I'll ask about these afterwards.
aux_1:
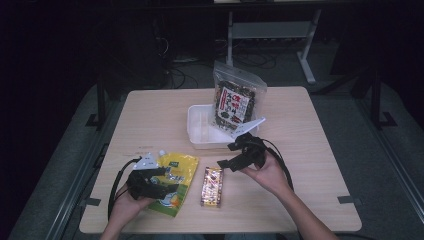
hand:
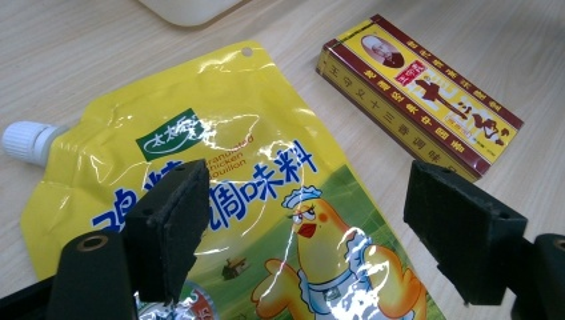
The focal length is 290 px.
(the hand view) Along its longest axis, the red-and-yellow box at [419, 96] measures 4.7 in.
